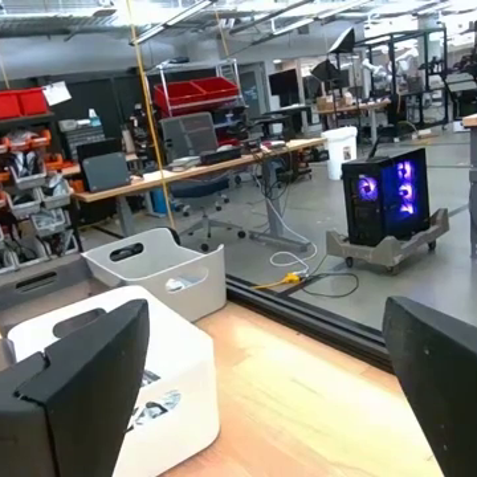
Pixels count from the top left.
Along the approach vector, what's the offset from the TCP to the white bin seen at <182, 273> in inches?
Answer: Still 15.0 in.
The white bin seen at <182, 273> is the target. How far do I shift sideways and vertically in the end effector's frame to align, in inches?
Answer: The sideways and vertical offset from the gripper's axis to the white bin seen at <182, 273> is 2.5 in to the left and 6.6 in down.
